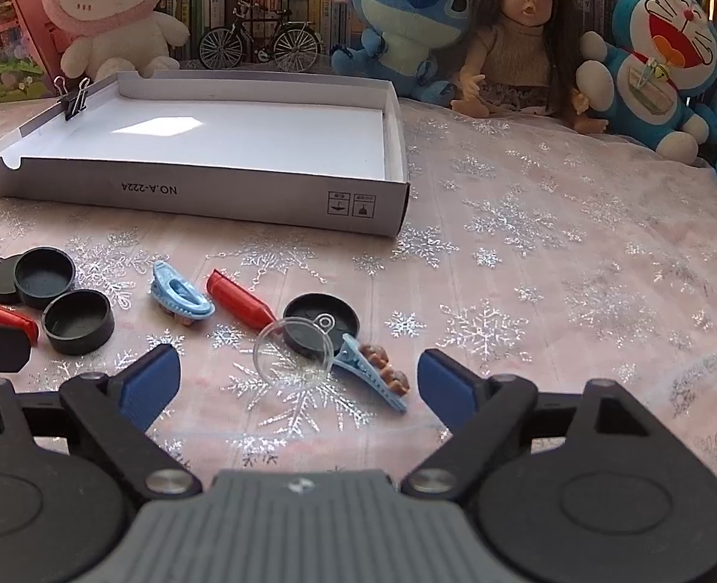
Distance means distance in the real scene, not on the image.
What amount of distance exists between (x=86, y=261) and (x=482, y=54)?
0.48 m

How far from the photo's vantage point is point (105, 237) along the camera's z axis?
23.0cm

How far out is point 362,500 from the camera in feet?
0.18

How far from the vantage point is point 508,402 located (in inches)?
3.34

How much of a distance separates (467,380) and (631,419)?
0.139 feet

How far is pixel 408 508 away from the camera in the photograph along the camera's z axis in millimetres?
55

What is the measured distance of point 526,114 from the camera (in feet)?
1.61

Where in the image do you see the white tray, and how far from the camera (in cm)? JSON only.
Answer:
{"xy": [200, 191], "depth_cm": 24.3}

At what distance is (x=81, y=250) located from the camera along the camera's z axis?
0.717 ft

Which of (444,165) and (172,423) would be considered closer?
(172,423)

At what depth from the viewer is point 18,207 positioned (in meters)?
0.24

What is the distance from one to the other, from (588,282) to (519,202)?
92 millimetres

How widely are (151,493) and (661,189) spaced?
0.48 meters

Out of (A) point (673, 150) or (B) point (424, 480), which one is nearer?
(B) point (424, 480)

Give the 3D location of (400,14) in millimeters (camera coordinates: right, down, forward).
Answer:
(55, -303, 432)

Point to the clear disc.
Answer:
(294,351)

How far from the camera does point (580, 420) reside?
3.02 inches

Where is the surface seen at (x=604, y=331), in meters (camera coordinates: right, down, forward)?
(0.134, 0.024, 0.218)

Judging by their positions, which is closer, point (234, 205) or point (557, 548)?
point (557, 548)
